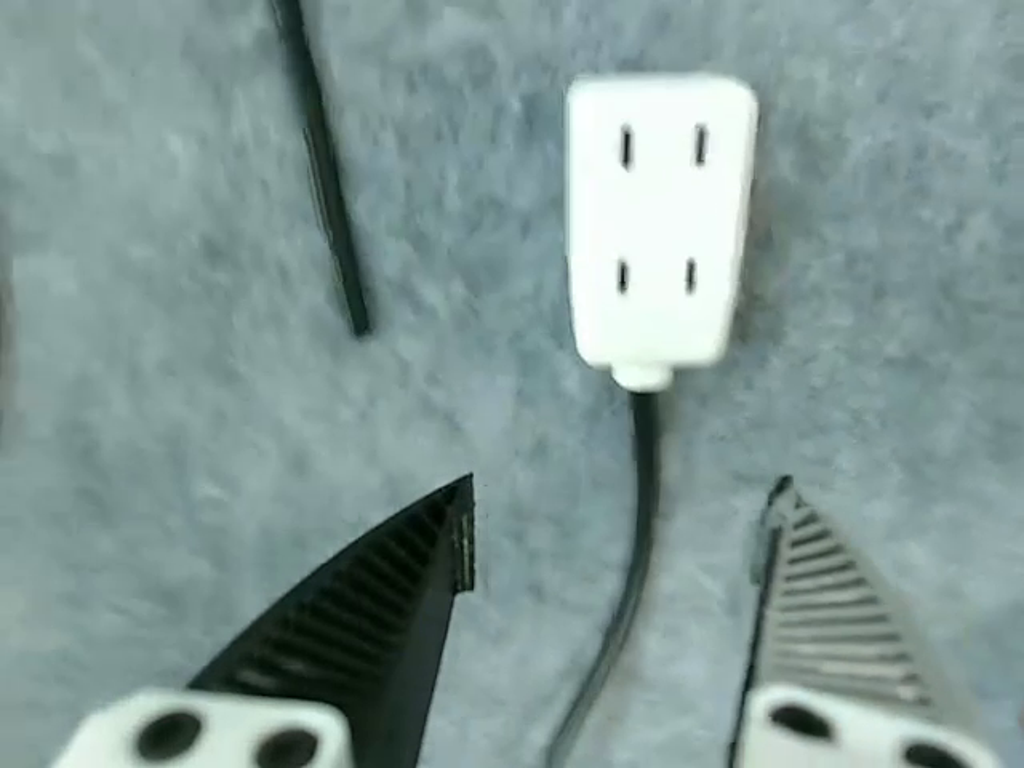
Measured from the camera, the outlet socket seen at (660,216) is 122 mm away.
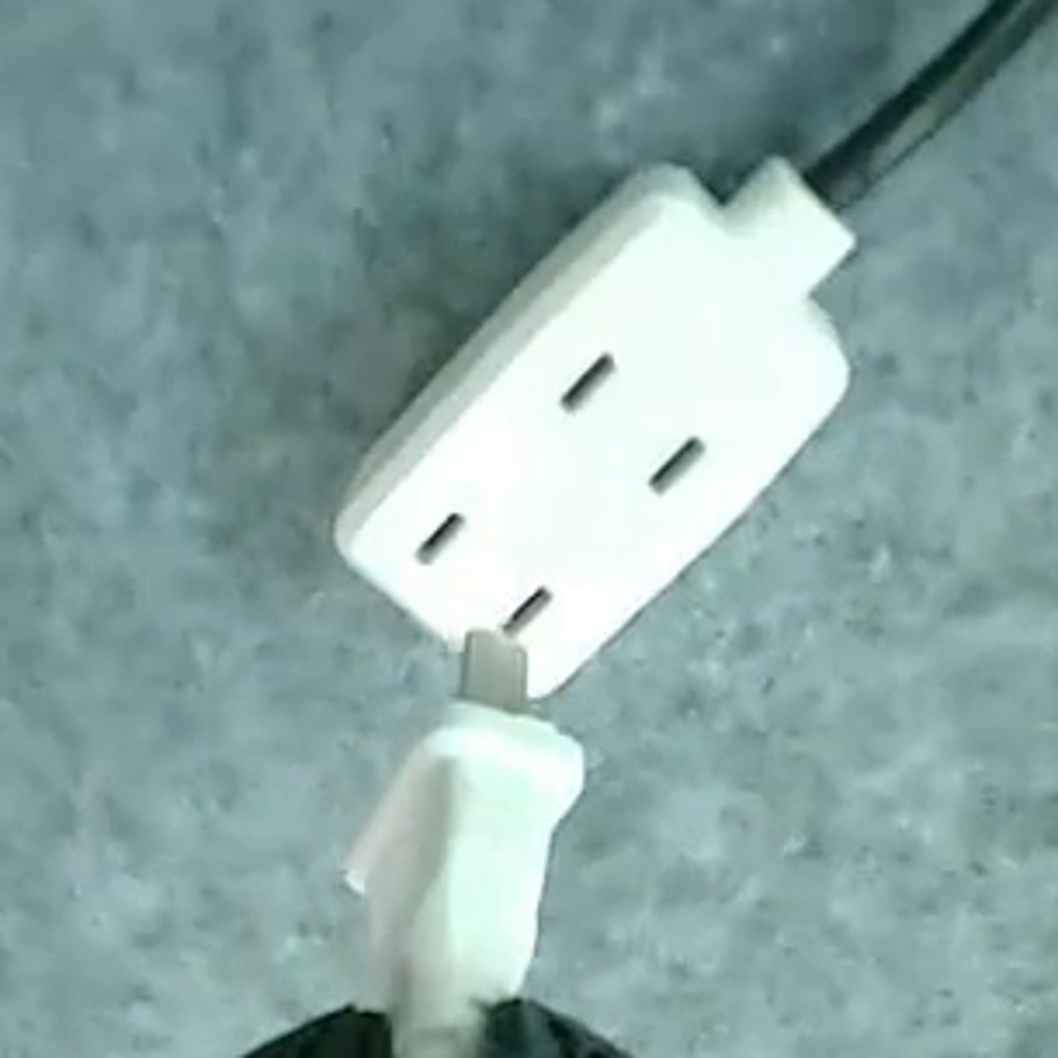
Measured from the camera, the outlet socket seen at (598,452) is 153 mm away.
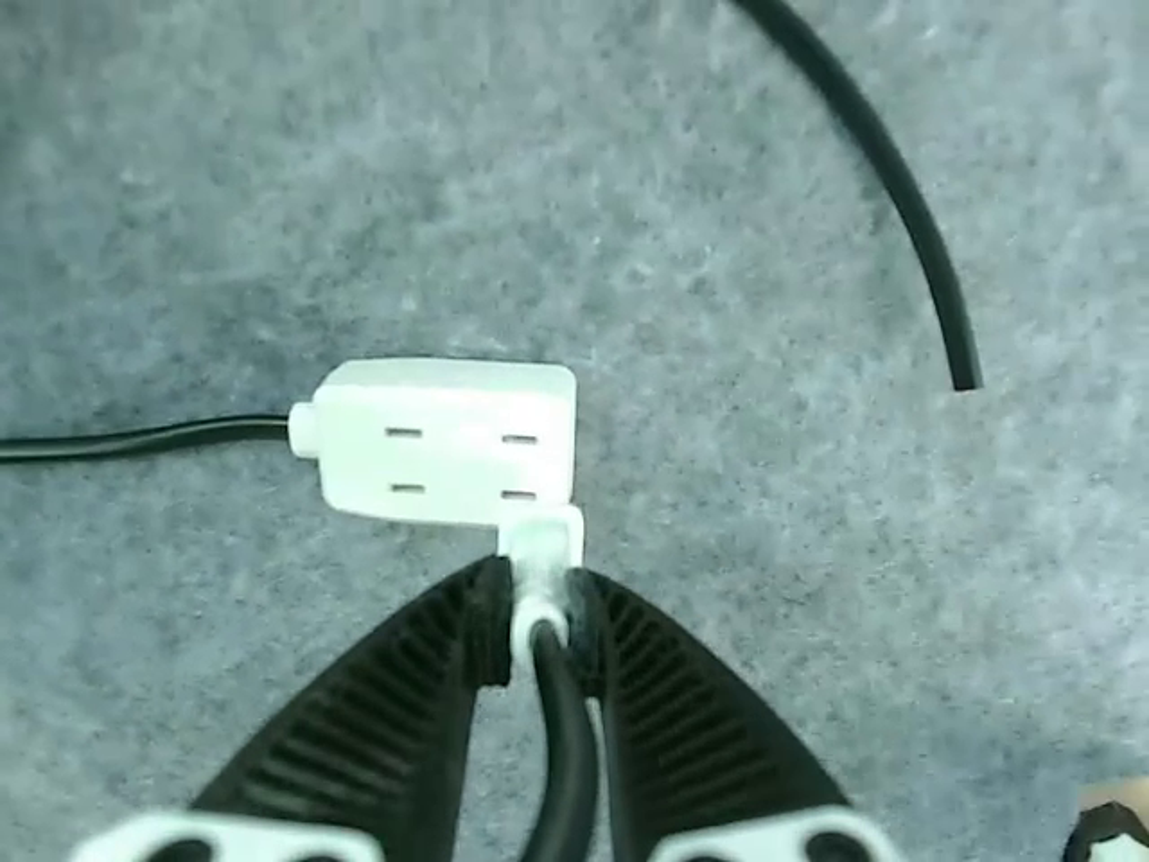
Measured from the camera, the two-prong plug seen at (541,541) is 143 mm away.
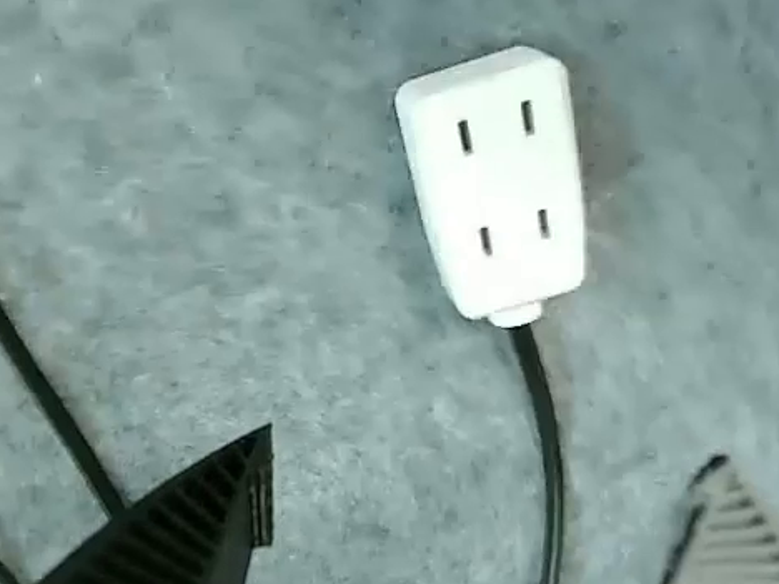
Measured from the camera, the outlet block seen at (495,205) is 148 mm away.
